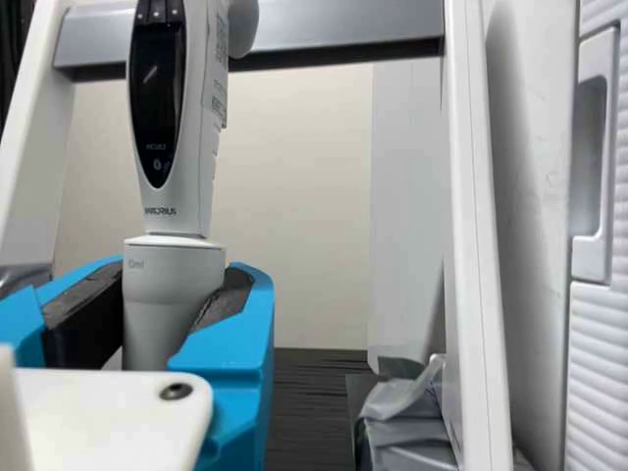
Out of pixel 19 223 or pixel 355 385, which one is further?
pixel 355 385

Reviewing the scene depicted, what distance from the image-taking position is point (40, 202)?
0.28 m

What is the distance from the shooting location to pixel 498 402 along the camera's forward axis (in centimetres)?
19.0

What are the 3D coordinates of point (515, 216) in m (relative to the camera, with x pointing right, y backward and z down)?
(0.116, -0.249, -0.012)

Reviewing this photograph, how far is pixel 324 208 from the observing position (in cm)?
90.8

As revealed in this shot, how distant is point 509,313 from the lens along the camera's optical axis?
25.5 cm

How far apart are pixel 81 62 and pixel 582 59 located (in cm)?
28.8

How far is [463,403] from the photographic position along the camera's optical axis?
0.633 feet

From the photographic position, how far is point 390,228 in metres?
0.48

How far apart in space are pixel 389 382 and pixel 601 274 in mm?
163

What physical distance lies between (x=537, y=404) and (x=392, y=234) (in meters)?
0.26

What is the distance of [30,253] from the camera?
0.27 m

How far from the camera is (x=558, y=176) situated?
0.709 ft

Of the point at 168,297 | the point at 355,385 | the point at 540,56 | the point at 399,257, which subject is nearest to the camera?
the point at 168,297

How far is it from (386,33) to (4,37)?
3.785ft

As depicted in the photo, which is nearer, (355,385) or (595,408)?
(595,408)

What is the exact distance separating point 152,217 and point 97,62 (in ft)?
0.73

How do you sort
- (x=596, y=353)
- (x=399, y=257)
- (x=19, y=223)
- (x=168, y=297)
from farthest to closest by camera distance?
(x=399, y=257), (x=19, y=223), (x=596, y=353), (x=168, y=297)

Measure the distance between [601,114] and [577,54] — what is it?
0.115 ft

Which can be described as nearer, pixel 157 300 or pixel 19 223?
pixel 157 300

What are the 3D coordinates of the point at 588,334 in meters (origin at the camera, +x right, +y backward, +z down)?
(0.125, -0.197, 0.044)

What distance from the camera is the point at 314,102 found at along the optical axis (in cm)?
89.3

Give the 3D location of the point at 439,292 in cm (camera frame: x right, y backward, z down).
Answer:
(9.5, -32.6, 4.3)
